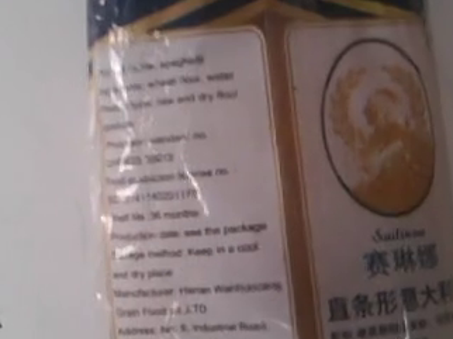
In which lateral direction, left or right, does the long noodle packet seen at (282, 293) sit relative to the gripper? -> Right
If the hand keeps moving straight where it points, how far until the fingertips are level with the long noodle packet? -> Approximately 1.3 inches
